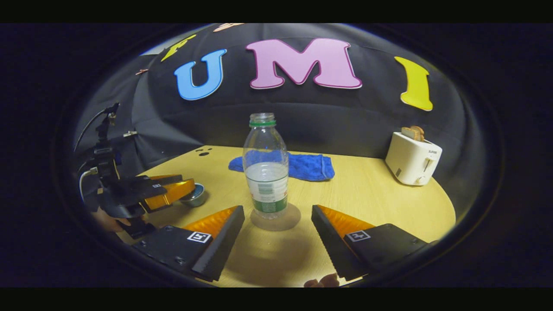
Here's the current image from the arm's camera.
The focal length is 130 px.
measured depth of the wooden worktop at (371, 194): 0.26 m.
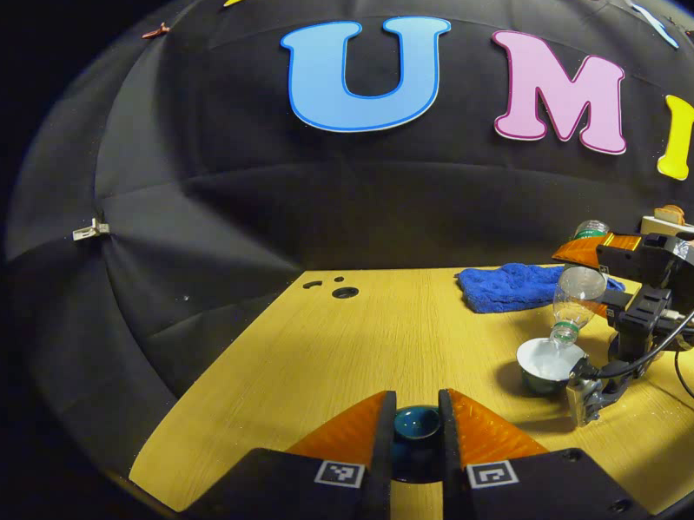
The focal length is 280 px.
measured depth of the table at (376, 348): 0.38 m.
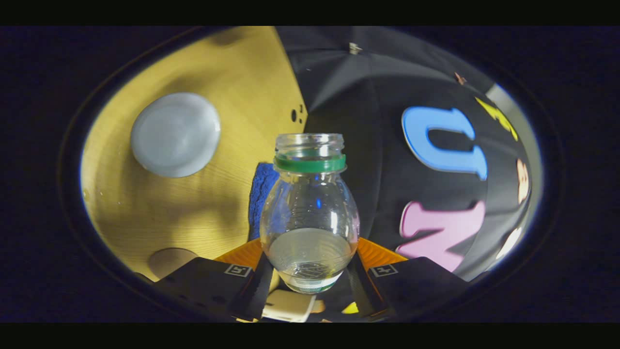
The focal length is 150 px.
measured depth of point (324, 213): 0.08 m.
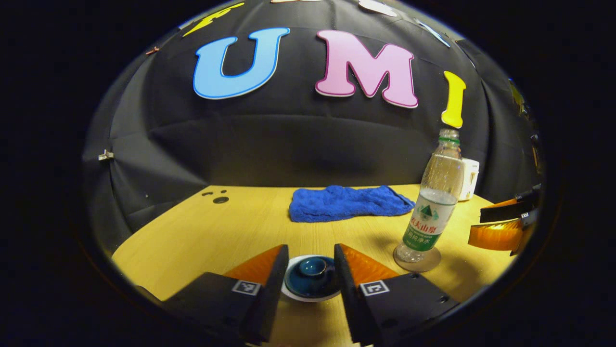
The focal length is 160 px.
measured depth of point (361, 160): 0.51 m.
